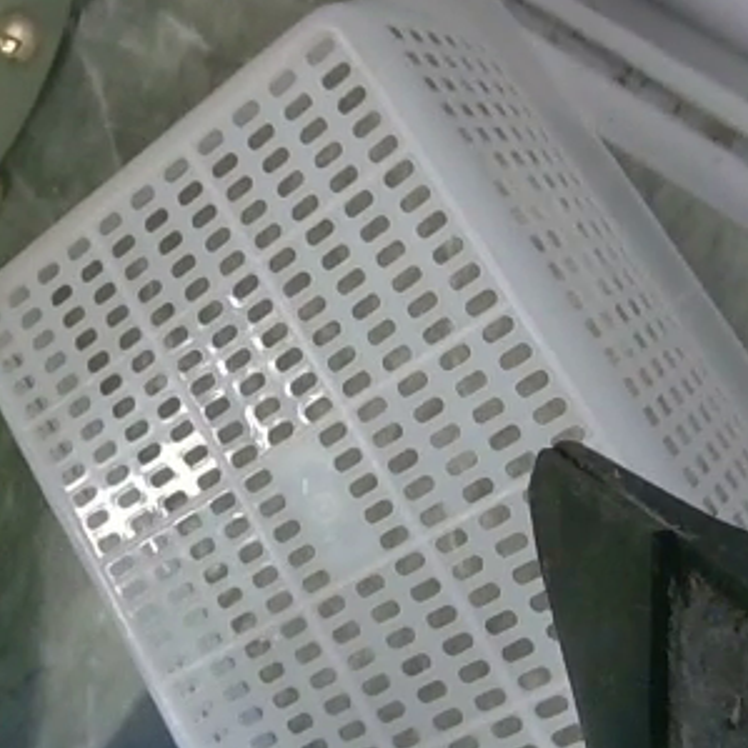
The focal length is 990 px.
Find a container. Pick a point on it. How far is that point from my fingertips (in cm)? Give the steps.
Where the fingertips would meet: pixel (261, 452), depth ≈ 14.9 cm
Container: pixel (281, 371), depth ≈ 32.3 cm
Ahead = object depth − fingertip depth = 32.3 − 14.9 = 17.4 cm
Right of the fingertips ≈ 0.3 cm
Down from the fingertips ≈ -0.7 cm
Straight-line distance = √(ahead² + right² + down²) = √(17.4² + 0.3² + (-0.7)²) = 17.4 cm
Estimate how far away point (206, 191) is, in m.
0.331
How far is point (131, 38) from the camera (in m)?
0.455
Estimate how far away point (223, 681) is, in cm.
33.7
